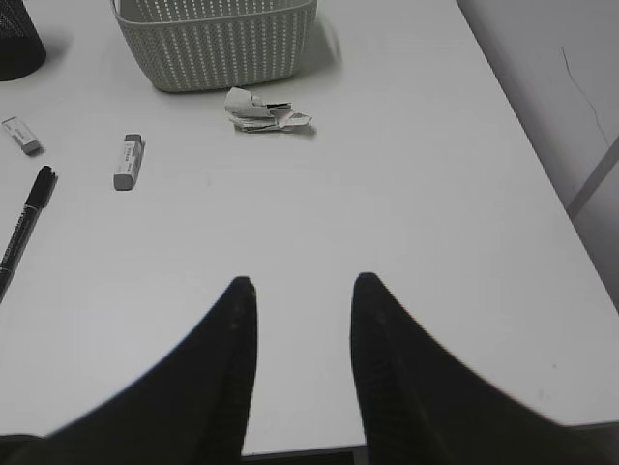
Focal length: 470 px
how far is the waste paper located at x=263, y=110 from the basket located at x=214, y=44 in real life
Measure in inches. about 3.2in
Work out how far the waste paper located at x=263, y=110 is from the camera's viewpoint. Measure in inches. about 18.9in
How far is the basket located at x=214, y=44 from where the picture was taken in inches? about 18.8in
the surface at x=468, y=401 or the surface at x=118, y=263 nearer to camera the surface at x=468, y=401
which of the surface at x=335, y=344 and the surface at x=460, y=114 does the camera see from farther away the surface at x=460, y=114
